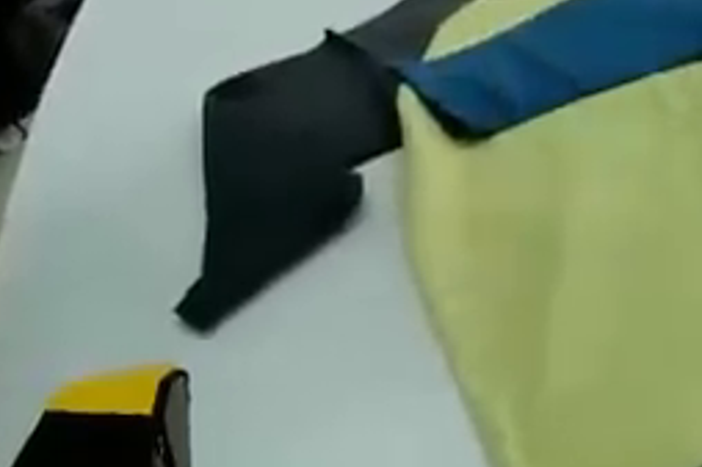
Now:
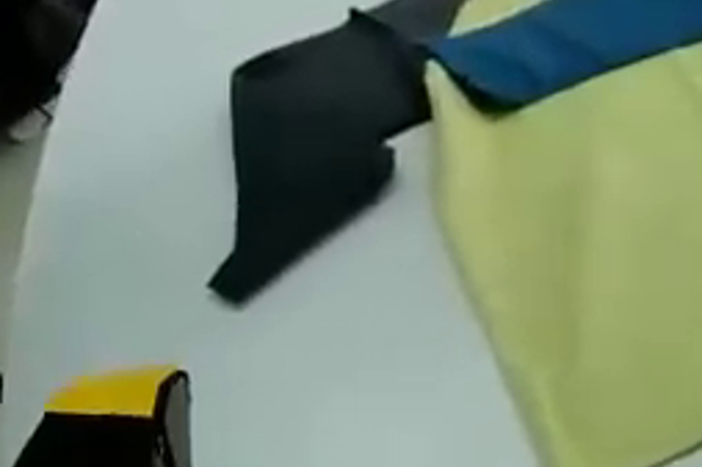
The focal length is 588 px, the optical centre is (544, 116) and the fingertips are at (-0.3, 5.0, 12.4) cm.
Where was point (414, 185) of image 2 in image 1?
[382, 214]
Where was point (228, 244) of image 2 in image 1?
[195, 269]
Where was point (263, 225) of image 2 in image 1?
[231, 250]
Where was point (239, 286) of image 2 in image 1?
[205, 312]
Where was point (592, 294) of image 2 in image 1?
[562, 327]
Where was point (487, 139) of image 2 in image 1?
[458, 167]
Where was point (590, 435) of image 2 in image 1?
out of view
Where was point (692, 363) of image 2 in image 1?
[665, 396]
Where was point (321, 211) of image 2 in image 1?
[289, 239]
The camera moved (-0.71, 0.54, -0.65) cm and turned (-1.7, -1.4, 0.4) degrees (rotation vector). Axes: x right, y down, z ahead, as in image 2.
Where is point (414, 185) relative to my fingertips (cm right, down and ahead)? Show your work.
Same point in image 1: (382, 214)
Lens distortion: too large to triangulate
Estimated depth ≈ 31.7 cm
Right of the camera ≈ -7.2 cm
Down from the camera ≈ 3.8 cm
From the fingertips = (right, down, depth) - fingertips = (-7.2, 3.8, 31.7) - (-0.3, 5.0, 12.4) = (-6.9, -1.2, 19.3) cm
Is that point where the fingertips would close? no
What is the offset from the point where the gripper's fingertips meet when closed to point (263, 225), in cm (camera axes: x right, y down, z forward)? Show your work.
Same point in image 1: (231, 250)
Lens distortion: too large to triangulate
Estimated depth ≈ 28.5 cm
Right of the camera ≈ -15.0 cm
Down from the camera ≈ 5.8 cm
From the fingertips = (right, down, depth) - fingertips = (-15.0, 5.8, 28.5) - (-0.3, 5.0, 12.4) = (-14.7, 0.8, 16.1) cm
Is that point where the fingertips would close? no
